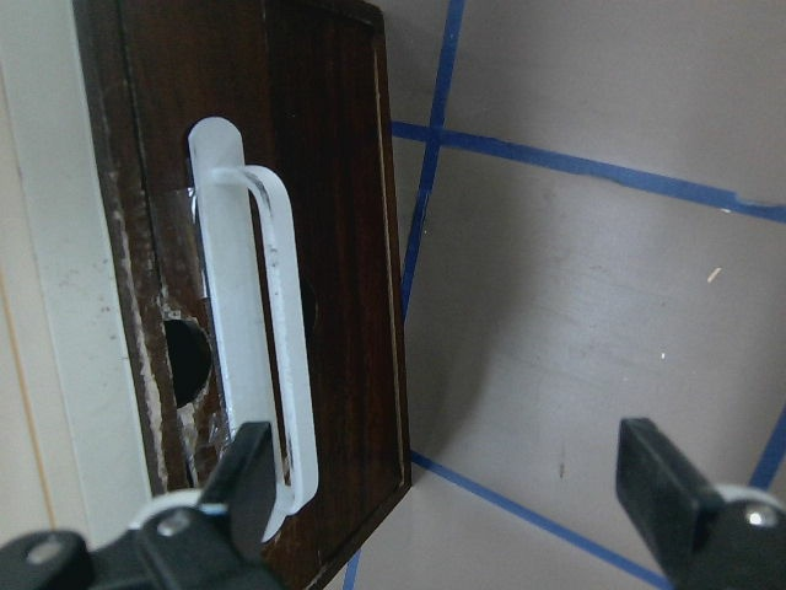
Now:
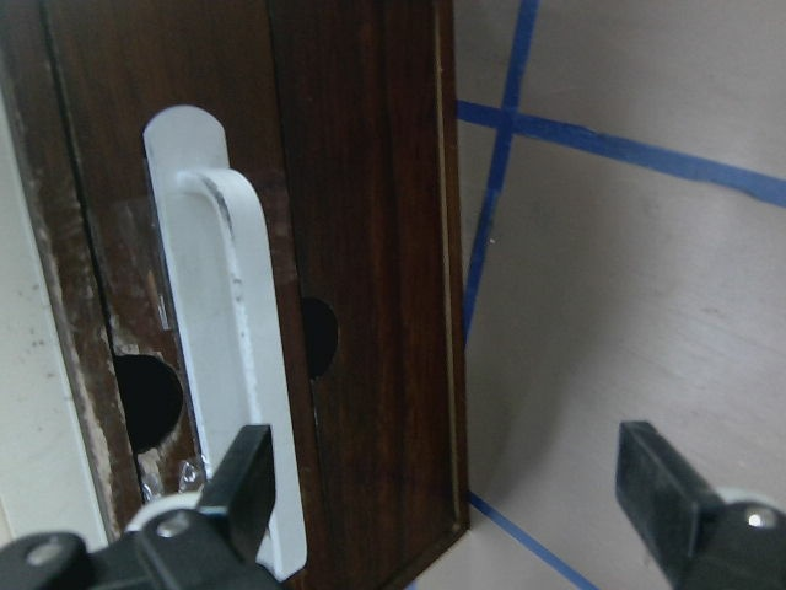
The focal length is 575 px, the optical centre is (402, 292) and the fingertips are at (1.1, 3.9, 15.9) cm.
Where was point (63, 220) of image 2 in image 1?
[133, 204]
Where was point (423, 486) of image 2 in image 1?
[377, 446]
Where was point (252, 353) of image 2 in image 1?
[283, 310]
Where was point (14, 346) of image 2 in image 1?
[87, 310]
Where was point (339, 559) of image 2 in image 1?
[321, 509]
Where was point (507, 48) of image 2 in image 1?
[432, 81]
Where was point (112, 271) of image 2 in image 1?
[164, 247]
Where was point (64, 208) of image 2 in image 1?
[134, 194]
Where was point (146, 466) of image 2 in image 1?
[184, 418]
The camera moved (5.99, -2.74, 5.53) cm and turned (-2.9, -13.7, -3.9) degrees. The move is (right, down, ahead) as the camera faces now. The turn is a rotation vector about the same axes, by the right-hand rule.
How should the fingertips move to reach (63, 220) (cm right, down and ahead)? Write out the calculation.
Match in image 1: (133, 204)
Lens distortion: small
Without the rotation = (133, 204) rotated by (2.9, 13.7, 3.9) degrees = (292, 169)
Disparity in x = 292 − 63 = 229 px
Pixels from centre = 292 − 402 = -110 px
Depth = (focal length × move right − pixels from centre × move ahead) / disparity = (575 × 5.99 − (-110) × 5.53) / 229 = (3444.25 − (-608.3)) / 229 = 4052.55 / 229 = 17.7 cm
Right of the camera = (x − centre x) × depth / focal length = (63 − 402) × 17.7 / 575 = -10.4 cm
Down from the camera = (y − centre y) × depth / focal length = (220 − 292) × 17.7 / 575 = -2.2 cm
From the fingertips = (right, down, depth) − fingertips = (-10.4, -2.2, 17.7) − (1.1, 3.9, 15.9) = (-11.5, -6.1, 1.8) cm
Is that point where the fingertips would close? no
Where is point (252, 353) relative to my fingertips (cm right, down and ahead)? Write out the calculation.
Match in image 1: (283, 310)
Lens distortion: small
Without the rotation = (283, 310) rotated by (2.9, 13.7, 3.9) degrees = (422, 277)
Disparity in x = 422 − 252 = 170 px
Pixels from centre = 422 − 402 = 20 px
Depth = (focal length × move right − pixels from centre × move ahead) / disparity = (575 × 5.99 − 20 × 5.53) / 170 = (3444.25 − 110.6) / 170 = 3333.65 / 170 = 19.6 cm
Right of the camera = (x − centre x) × depth / focal length = (252 − 402) × 19.6 / 575 = -5.1 cm
Down from the camera = (y − centre y) × depth / focal length = (353 − 292) × 19.6 / 575 = 2.1 cm
From the fingertips = (right, down, depth) − fingertips = (-5.1, 2.1, 19.6) − (1.1, 3.9, 15.9) = (-6.2, -1.8, 3.7) cm
Is that point where the fingertips would close? no
